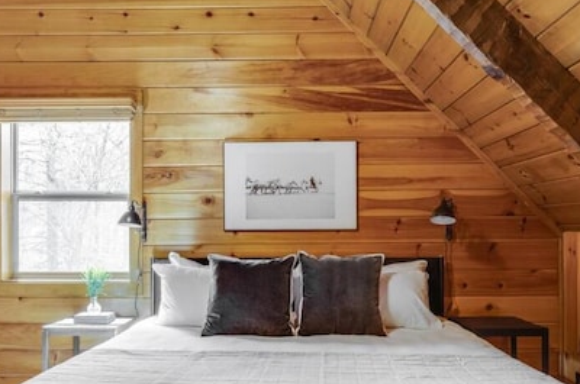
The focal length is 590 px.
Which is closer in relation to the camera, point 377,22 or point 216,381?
point 216,381

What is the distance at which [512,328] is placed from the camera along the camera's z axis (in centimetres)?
312

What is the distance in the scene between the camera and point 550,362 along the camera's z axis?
143 inches

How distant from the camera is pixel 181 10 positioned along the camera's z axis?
12.2ft

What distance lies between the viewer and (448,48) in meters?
2.86

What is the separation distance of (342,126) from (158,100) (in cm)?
116

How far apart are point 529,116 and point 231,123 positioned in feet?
5.71

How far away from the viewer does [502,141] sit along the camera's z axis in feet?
10.6

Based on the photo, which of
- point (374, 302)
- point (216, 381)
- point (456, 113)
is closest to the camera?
point (216, 381)

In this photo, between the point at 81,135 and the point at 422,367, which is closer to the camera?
the point at 422,367

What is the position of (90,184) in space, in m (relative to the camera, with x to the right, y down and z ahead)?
(-1.28, -0.04, 3.77)

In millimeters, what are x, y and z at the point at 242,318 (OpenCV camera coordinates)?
(-227, 607, 2783)

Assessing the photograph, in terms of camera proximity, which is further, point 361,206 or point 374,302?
point 361,206

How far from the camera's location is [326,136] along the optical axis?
3.67 m

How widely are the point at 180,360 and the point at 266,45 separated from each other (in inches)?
84.9

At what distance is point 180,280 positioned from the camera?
3138 millimetres

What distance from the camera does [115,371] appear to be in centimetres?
205

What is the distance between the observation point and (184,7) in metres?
3.73

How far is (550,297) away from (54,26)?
352 centimetres

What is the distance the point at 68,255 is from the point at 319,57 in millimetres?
2027

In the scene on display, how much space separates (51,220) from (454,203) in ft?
8.39

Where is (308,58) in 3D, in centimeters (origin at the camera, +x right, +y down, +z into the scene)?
(11, -82, 370)

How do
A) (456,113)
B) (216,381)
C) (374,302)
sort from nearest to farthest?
(216,381), (374,302), (456,113)
